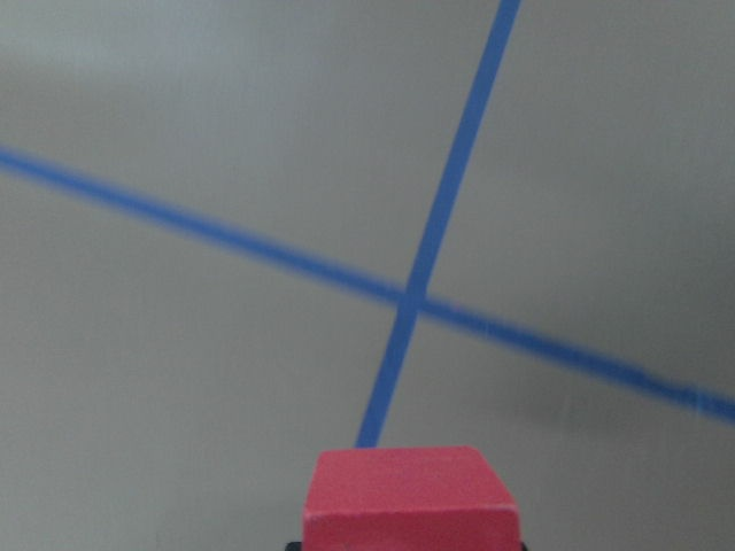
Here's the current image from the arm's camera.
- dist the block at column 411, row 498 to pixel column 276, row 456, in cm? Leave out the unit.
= 14.5
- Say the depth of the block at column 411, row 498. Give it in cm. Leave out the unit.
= 12.8
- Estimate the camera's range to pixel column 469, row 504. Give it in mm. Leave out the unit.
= 123
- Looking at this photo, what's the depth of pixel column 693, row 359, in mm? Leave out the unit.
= 247
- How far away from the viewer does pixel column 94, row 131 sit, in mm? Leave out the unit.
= 291
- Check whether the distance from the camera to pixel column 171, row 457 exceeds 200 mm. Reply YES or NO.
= YES.
